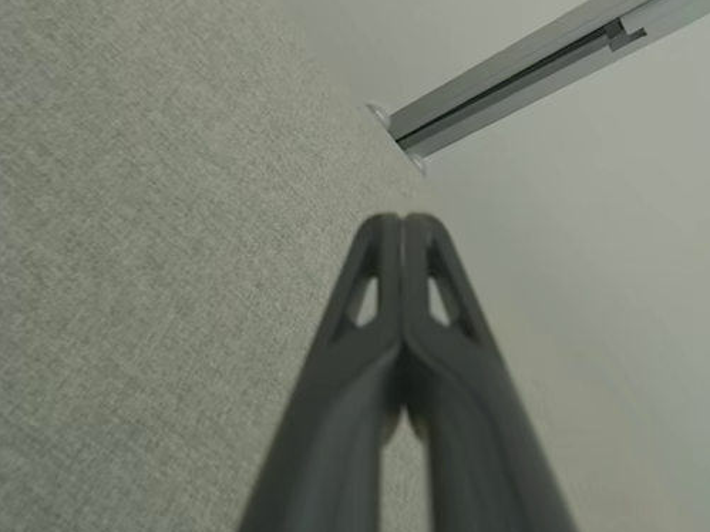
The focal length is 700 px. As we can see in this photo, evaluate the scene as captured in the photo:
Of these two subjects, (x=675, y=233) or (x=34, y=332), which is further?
(x=675, y=233)

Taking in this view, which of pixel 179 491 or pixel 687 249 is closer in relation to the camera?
pixel 179 491

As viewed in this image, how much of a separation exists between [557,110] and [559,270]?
21.3cm

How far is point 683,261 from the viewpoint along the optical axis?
765 mm

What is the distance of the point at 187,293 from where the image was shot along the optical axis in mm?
237

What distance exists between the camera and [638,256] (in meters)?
0.774

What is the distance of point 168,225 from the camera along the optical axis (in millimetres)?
242

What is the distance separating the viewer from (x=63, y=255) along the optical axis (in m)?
0.207

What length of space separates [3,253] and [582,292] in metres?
0.734

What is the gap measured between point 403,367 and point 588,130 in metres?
0.671

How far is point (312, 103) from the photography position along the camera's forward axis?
364 millimetres

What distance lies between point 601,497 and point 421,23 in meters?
0.450

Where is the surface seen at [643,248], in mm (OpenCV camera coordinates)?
(329, -21, 765)

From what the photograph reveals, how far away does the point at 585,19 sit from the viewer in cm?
61.7

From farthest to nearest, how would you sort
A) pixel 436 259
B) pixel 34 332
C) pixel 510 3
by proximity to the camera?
1. pixel 510 3
2. pixel 34 332
3. pixel 436 259

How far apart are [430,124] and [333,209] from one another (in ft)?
1.423

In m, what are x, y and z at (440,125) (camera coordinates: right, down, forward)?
(0.093, -0.153, 0.733)

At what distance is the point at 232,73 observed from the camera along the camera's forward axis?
1.026 feet

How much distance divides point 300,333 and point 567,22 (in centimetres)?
48.8

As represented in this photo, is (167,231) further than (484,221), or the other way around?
(484,221)

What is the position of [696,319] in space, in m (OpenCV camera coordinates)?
(0.413, 0.064, 0.813)

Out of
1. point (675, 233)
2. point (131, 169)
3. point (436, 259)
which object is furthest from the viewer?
point (675, 233)

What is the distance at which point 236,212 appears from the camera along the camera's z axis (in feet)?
0.897
